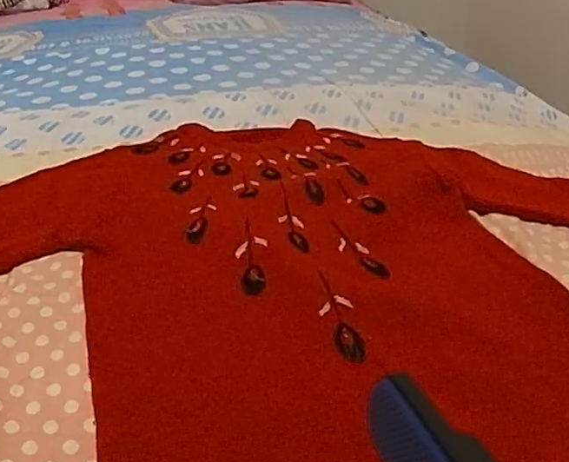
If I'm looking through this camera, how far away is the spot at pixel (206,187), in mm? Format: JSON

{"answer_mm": 505}

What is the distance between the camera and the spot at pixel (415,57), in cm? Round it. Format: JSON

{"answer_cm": 101}

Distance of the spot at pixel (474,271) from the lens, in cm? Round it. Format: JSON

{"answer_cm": 42}

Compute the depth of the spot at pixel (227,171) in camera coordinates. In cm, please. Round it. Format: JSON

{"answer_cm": 54}

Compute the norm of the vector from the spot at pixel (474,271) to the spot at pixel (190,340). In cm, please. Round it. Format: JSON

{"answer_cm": 24}

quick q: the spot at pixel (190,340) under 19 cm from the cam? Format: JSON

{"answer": false}

